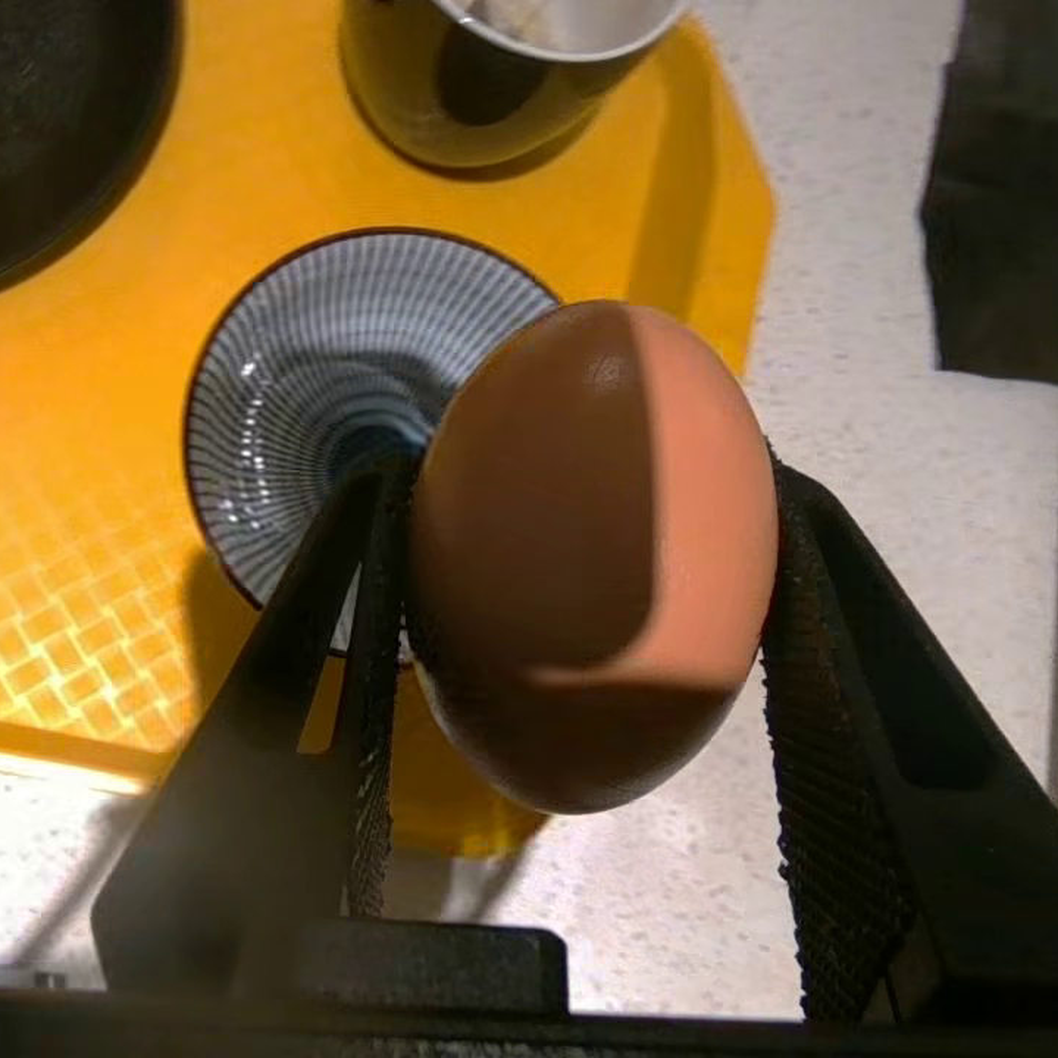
* **the small smooth light-brown egg at (594, 551) grip opening (inches):** 1.7
* **object length the small smooth light-brown egg at (594, 551) (inches):** 2.4
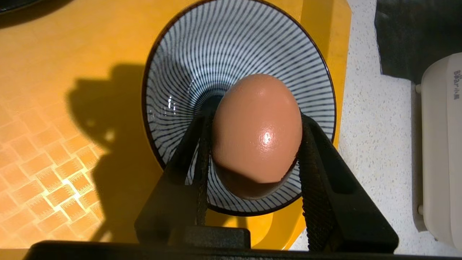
* **the brown egg at (257, 130) grip opening (inches):** 1.7
* **object length the brown egg at (257, 130) (inches):** 2.4
